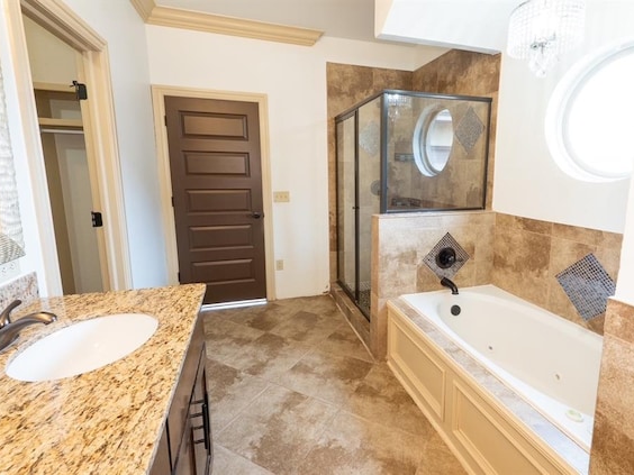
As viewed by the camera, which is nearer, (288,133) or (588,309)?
(588,309)

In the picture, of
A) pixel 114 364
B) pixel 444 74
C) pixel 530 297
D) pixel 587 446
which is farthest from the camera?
pixel 444 74

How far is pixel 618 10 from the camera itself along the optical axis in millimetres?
1569

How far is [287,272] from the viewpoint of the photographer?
3.39 meters

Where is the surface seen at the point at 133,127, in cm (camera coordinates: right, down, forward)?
(-131, -78, 230)

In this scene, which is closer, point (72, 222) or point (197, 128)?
point (72, 222)

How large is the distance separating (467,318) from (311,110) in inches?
91.0

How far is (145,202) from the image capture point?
248cm

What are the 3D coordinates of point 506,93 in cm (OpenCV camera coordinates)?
(130, -99, 223)

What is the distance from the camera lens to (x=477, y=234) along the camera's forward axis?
2.39m

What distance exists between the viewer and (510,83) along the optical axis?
2.19 metres

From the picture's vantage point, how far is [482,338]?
7.25 ft

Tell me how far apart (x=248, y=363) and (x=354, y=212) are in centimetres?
158

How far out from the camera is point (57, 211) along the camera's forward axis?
2.34m

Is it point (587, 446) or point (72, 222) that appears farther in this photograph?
point (72, 222)

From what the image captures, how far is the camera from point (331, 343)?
101 inches

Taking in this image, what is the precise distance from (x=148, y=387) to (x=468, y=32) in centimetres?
246

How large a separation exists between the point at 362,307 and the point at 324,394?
37.5 inches

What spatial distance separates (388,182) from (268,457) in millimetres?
1774

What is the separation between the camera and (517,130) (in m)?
2.16

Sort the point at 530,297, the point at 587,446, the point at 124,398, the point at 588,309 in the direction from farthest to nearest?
the point at 530,297
the point at 588,309
the point at 587,446
the point at 124,398

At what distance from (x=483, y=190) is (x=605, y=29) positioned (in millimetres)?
1101

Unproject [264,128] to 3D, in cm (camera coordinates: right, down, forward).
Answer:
(-50, -104, 308)
